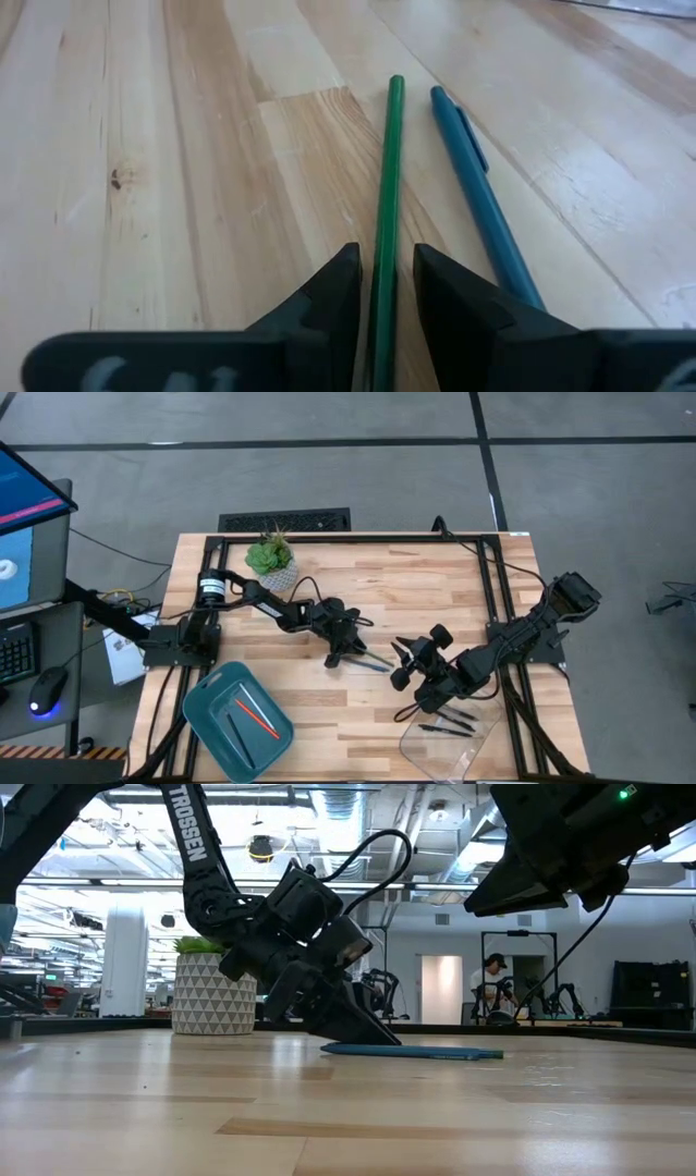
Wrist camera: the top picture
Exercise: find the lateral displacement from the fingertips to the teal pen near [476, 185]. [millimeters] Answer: 25 to the right
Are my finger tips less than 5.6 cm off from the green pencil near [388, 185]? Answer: Yes
